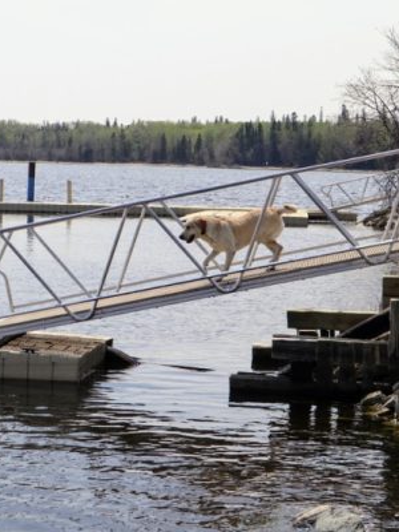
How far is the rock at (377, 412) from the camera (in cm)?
1520.3
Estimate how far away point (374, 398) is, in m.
15.617
